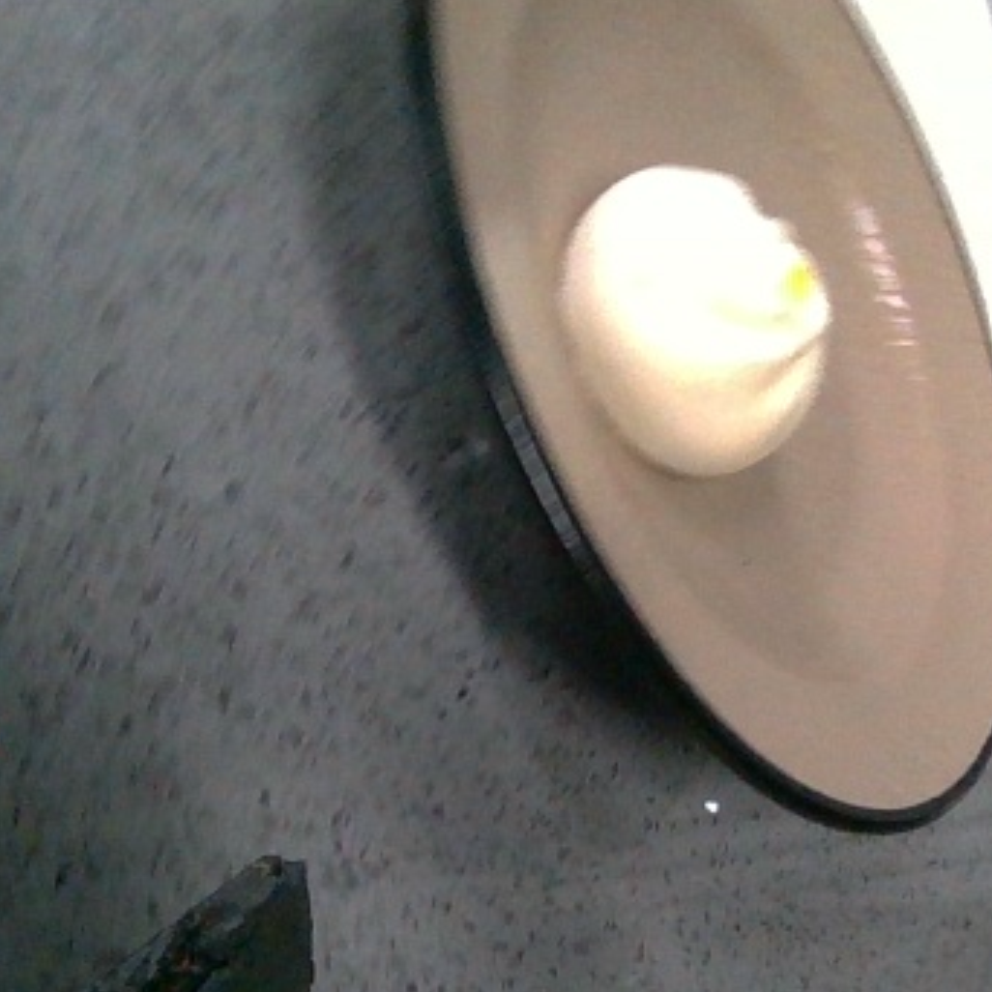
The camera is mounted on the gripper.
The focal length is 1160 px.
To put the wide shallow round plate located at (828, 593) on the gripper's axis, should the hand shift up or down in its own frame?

down

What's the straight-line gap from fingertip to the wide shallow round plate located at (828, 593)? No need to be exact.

around 0.18 m

